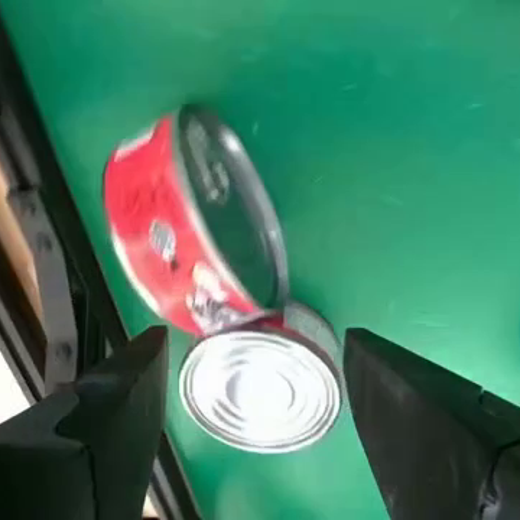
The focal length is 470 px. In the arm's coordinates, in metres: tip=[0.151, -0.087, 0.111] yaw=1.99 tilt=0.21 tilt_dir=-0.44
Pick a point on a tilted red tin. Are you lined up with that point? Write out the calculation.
Tilted red tin: at (194, 217)
Spot straight below the gripper: (265, 177)
Gap right in the picture ~ -0.020 m
Gap up in the picture ~ 0.012 m (measured parallel to the ground, though from here the point appears below the landing spot)
Picture right, in the arm's axes = (cos(yaw), sin(yaw)) = (cos(1.99), sin(1.99)) = (-0.407, 0.913)
Picture up, in the arm's axes = (-sin(yaw), cos(yaw)) = (-0.913, -0.407)
Move = gap right * picture right + gap up * picture up = -0.020 * (-0.407, 0.913) + 0.012 * (-0.913, -0.407) = (-0.003, -0.023) m
Goal = tip + move = (0.151, -0.087) + (-0.003, -0.023) = (0.148, -0.110) m
Length of the move = sqrt((-0.003)**2 + (-0.023)**2) = 0.023 m
Lined up (within 0.02 m)? 0.023 >= 0.02, so no
